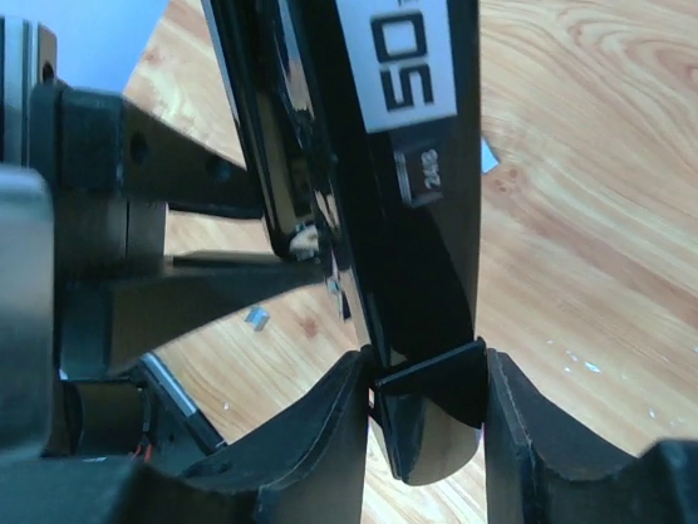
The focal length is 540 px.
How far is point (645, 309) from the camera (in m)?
0.288
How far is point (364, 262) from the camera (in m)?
0.109
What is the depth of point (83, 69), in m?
0.544
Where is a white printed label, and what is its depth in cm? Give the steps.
Location: (397, 30)
Opposite edges: (352, 67), (451, 49)
Size in the image = sqrt((451 - 352)^2 + (67 - 49)^2) = 101 px
True size: about 1.7 cm
Depth = focal length * true size / size in the image = 540 * 1.7 / 101 = 9.1 cm
